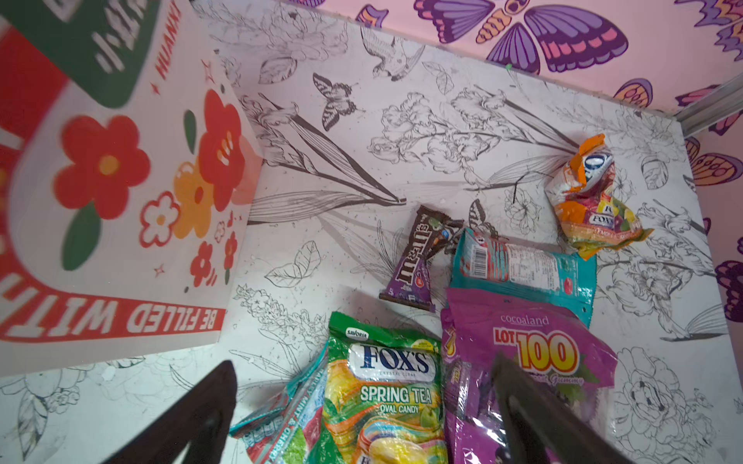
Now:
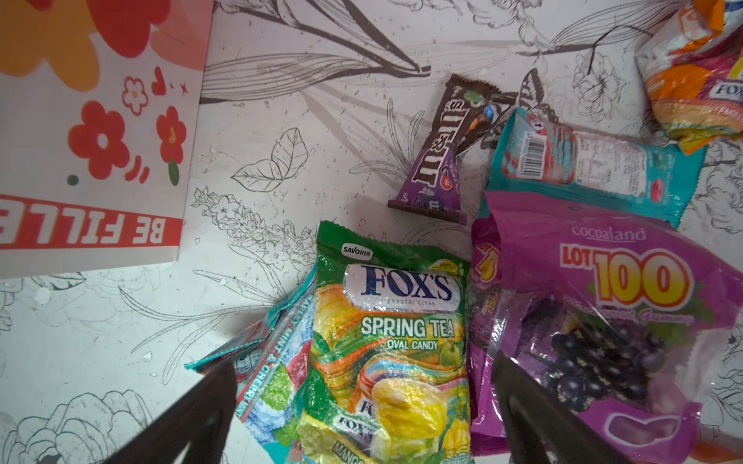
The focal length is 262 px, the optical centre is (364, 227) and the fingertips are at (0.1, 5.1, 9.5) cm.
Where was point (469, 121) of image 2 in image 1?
[432, 239]
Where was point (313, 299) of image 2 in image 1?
[324, 372]
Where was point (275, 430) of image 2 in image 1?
out of view
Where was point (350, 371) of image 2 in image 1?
[352, 431]
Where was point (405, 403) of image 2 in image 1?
[395, 460]
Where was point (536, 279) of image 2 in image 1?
[481, 354]
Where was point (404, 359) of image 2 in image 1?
[393, 420]
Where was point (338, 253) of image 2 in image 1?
[343, 335]
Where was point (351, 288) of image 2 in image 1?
[353, 362]
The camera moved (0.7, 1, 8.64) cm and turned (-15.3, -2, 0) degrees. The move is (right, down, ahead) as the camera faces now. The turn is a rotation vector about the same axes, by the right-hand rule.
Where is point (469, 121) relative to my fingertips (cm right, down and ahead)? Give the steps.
Match in image 1: (432, 239)
Lens distortion: small, but non-square pixels can throw off triangulation
Depth by eye ≈ 19.7 cm
Right of the camera ≈ 7.9 cm
Down from the camera ≈ -7.4 cm
From the fingertips = (right, down, depth) - fingertips = (7.9, -7.4, 19.7) - (0.1, 5.1, 9.5) = (7.8, -12.5, 10.2) cm
Between the fingers? no
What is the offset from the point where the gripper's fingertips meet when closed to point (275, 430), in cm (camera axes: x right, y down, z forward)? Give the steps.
Match in image 1: out of view, so can't triangulate
Depth by eye ≈ 17.8 cm
Right of the camera ≈ -6.1 cm
Down from the camera ≈ 12.9 cm
From the fingertips = (right, down, depth) - fingertips = (-6.1, 12.9, 17.8) - (0.1, 5.1, 9.5) = (-6.2, 7.8, 8.3) cm
Between the fingers? no
